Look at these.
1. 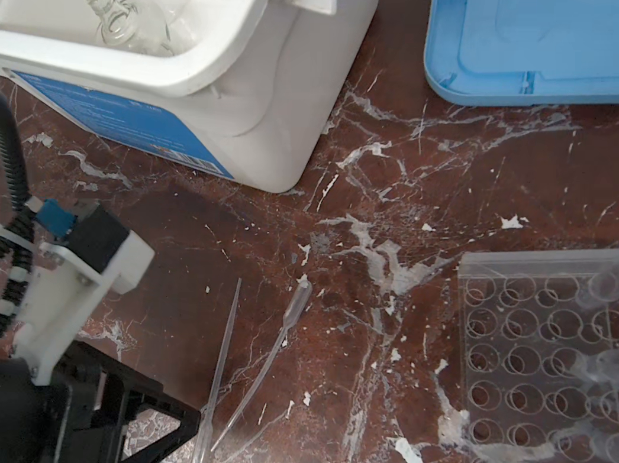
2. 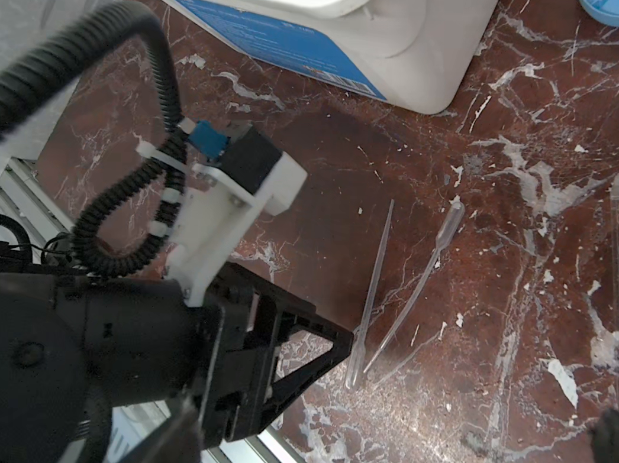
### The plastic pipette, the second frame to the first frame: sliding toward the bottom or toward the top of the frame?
Toward the bottom.

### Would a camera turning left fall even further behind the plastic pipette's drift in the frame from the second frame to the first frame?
No.

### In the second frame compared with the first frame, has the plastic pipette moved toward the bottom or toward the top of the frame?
Toward the top.

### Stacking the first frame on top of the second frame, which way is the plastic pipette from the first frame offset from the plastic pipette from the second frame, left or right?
Left.

